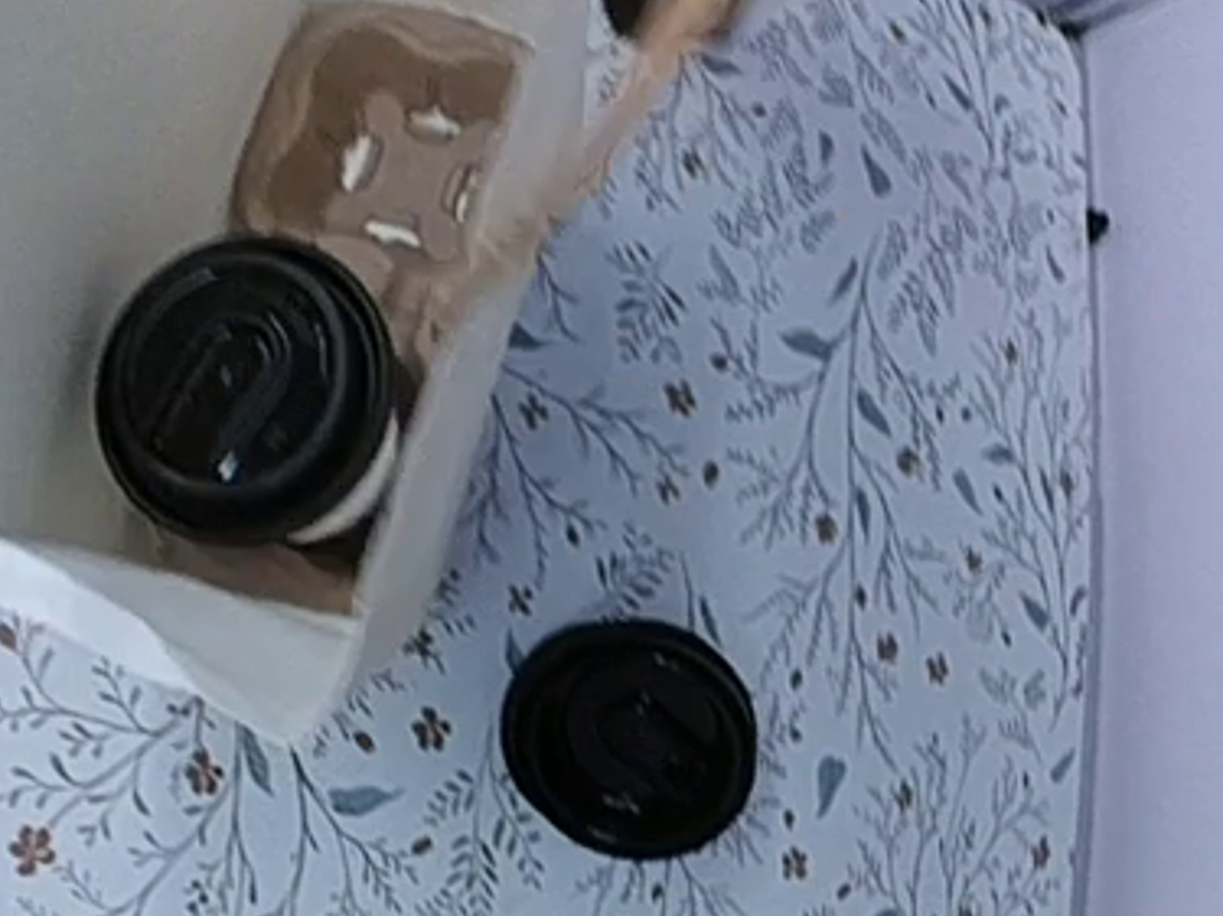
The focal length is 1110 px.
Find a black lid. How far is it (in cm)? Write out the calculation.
Location: (627, 718)
Edge pixels: (503, 741), (754, 741)
Size in the image = 754 - 503 = 251 px
Physical size ≈ 9.3 cm
Distance = focal length · physical size / size in the image = 1110 · 9.3 / 251 = 41.1 cm
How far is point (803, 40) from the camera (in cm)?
61.3
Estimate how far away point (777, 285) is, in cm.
57.5
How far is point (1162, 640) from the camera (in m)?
0.69
